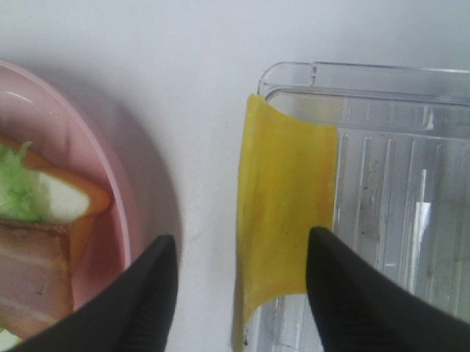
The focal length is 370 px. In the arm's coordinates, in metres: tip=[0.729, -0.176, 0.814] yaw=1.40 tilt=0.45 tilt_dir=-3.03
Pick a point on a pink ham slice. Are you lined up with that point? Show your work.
Pink ham slice: at (37, 298)
Spot straight below the gripper: (237, 255)
Gap right in the picture ≈ -0.091 m
Gap up in the picture ≈ -0.026 m
Picture right, in the arm's axes = (cos(yaw), sin(yaw)) = (cos(1.40), sin(1.40)) = (0.170, 0.985)
Picture up, in the arm's axes = (-sin(yaw), cos(yaw)) = (-0.985, 0.170)
Move = gap right × picture right + gap up × picture up = -0.091 × (0.170, 0.985) + (-0.026) × (-0.985, 0.170) = (0.010, -0.094) m
Goal = tip + move = (0.729, -0.176) + (0.010, -0.094) = (0.739, -0.270) m
Distance to move = √(0.010² + (-0.094)²) = 0.095 m
Lined up (within 0.02 m)? 0.095 ≥ 0.02, so no
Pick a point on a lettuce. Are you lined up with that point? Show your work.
Lettuce: at (23, 198)
Spot straight below the gripper: (237, 255)
Gap right in the picture ≈ -0.105 m
Gap up in the picture ≈ 0.018 m
Picture right, in the arm's axes = (cos(yaw), sin(yaw)) = (cos(1.40), sin(1.40)) = (0.170, 0.985)
Picture up, in the arm's axes = (-sin(yaw), cos(yaw)) = (-0.985, 0.170)
Move = gap right × picture right + gap up × picture up = -0.105 × (0.170, 0.985) + 0.018 × (-0.985, 0.170) = (-0.036, -0.100) m
Goal = tip + move = (0.729, -0.176) + (-0.036, -0.100) = (0.693, -0.276) m
Distance to move = √((-0.036)² + (-0.100)²) = 0.106 m
Lined up (within 0.02 m)? 0.106 ≥ 0.02, so no
